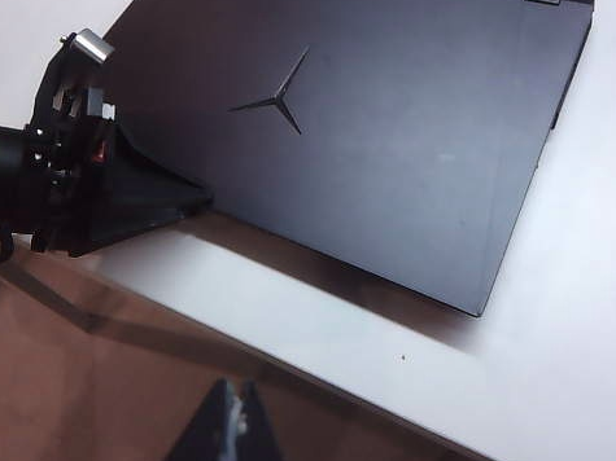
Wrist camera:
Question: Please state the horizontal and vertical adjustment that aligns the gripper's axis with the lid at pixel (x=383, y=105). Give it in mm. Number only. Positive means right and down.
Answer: (70, 102)

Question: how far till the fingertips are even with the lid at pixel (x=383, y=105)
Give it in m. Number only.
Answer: 0.305

